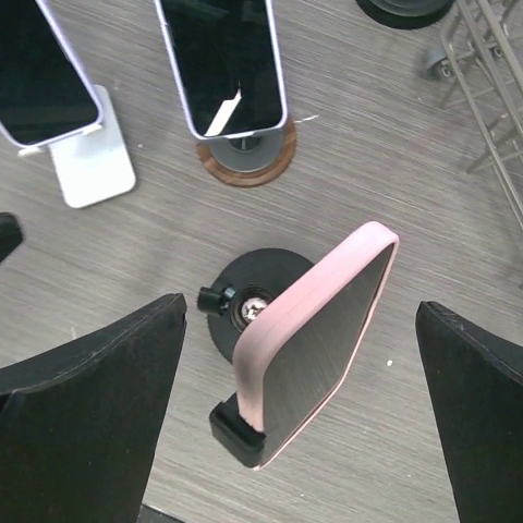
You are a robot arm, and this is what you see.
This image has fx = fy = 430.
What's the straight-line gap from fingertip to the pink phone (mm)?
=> 16 millimetres
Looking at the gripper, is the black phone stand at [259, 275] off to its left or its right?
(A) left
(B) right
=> A
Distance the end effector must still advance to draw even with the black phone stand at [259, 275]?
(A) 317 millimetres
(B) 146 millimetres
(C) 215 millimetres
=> B
